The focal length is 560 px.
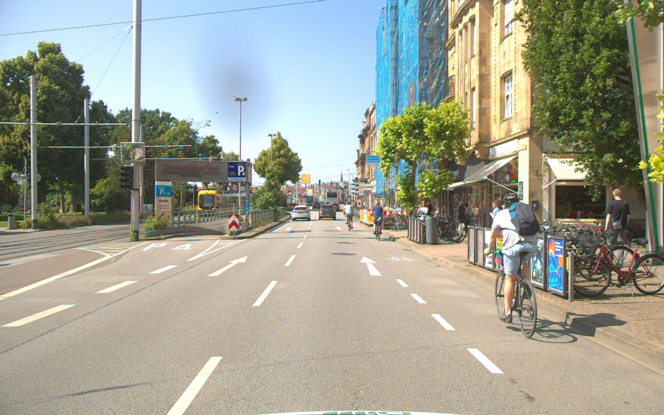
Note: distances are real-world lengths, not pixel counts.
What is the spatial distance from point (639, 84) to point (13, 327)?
13.9 metres

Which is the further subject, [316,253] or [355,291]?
[316,253]

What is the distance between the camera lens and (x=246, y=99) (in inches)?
2424

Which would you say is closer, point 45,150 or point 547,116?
point 547,116

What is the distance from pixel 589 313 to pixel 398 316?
8.85 feet

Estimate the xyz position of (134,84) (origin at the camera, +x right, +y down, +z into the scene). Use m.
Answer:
(-9.50, -5.34, 26.17)

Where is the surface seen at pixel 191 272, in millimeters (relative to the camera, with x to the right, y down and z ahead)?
(-3574, 1596, 13670)

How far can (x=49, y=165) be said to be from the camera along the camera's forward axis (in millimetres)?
47764

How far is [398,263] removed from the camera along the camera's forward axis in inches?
617

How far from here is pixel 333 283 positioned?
1129 cm

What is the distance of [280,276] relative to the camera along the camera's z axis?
40.7 ft

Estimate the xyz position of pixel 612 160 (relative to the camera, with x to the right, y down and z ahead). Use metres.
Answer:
(9.09, -1.37, 18.47)

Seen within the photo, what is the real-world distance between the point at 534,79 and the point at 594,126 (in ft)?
9.58

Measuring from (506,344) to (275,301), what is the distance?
13.0ft

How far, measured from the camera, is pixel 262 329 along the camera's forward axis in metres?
7.10

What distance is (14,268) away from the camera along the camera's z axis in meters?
16.0

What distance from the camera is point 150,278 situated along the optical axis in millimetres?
12744

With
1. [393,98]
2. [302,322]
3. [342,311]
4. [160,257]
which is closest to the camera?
[302,322]

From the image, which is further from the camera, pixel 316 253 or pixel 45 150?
pixel 45 150

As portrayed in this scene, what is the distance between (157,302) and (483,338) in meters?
5.52

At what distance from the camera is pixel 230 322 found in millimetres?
7531

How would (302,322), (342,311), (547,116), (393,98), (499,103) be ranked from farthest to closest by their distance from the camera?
(393,98), (499,103), (547,116), (342,311), (302,322)

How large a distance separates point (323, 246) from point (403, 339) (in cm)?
1431
